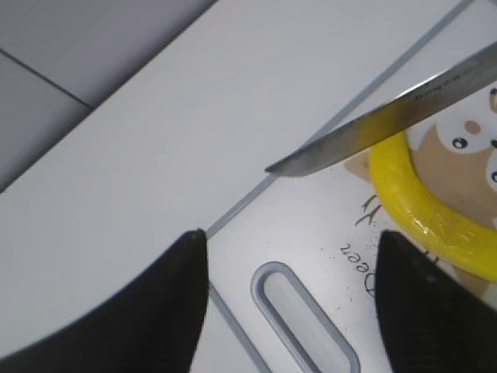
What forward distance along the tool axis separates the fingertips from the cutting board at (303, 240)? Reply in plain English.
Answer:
That'd be 21.5 cm.
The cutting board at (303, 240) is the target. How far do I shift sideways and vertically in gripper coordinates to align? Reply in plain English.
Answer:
You'd move 1.3 cm to the right and 12.8 cm down.
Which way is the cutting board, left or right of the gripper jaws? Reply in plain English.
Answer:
right
